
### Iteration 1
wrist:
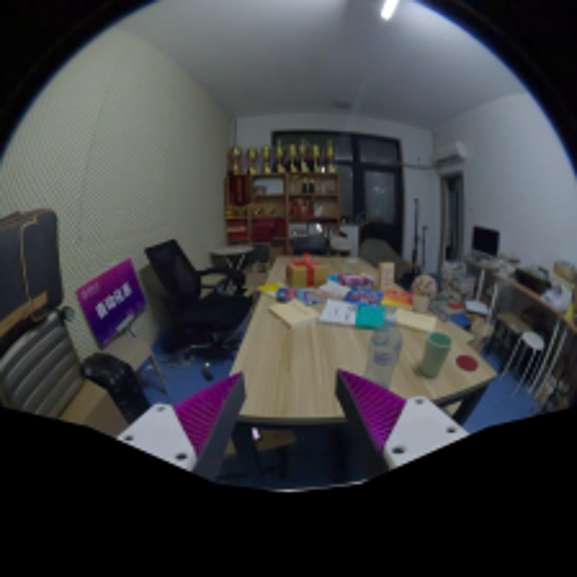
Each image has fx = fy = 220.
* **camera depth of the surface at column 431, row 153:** 3.2 m

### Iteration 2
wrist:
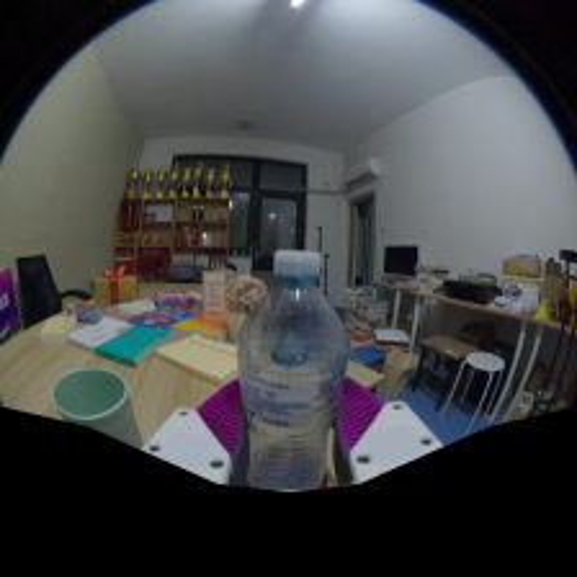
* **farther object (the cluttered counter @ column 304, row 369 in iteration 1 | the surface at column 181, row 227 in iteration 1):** the surface at column 181, row 227 in iteration 1
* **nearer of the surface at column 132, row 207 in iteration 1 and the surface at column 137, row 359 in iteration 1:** the surface at column 137, row 359 in iteration 1
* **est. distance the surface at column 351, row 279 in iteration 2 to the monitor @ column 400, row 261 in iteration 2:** 1.6 m
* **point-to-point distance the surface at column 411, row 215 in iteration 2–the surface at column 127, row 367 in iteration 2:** 2.9 m
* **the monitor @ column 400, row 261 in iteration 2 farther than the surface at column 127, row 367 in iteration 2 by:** 2.2 m
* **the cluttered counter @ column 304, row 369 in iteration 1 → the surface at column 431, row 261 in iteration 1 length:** 4.4 m
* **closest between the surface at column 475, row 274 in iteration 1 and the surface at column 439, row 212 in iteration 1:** the surface at column 475, row 274 in iteration 1
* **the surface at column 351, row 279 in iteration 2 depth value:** 4.1 m
